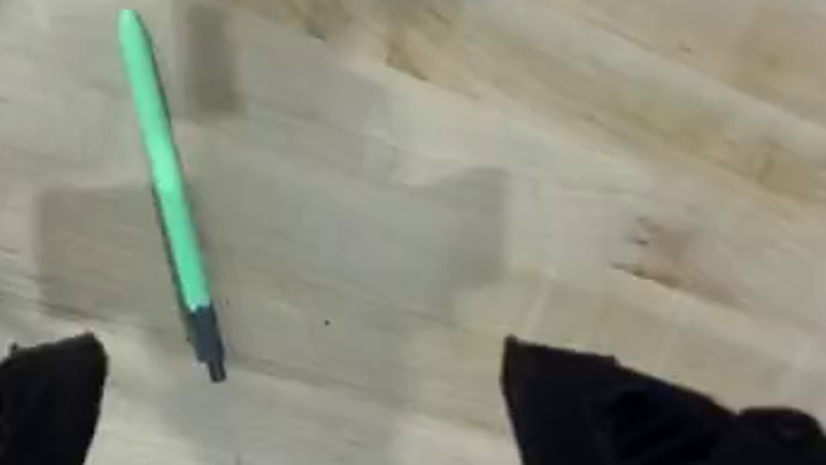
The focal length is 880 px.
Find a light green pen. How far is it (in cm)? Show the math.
Position in the image: (186, 268)
Opposite edges: (127, 10), (215, 382)
Apparent size = sqrt((215 - 127)^2 + (382 - 10)^2) = 382 px
Actual size: about 14.8 cm
Distance from the camera = focal length * actual size / apparent size = 880 * 14.8 / 382 = 34.1 cm
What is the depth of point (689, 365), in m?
0.420
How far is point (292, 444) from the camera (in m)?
0.388
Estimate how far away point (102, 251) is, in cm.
34.3
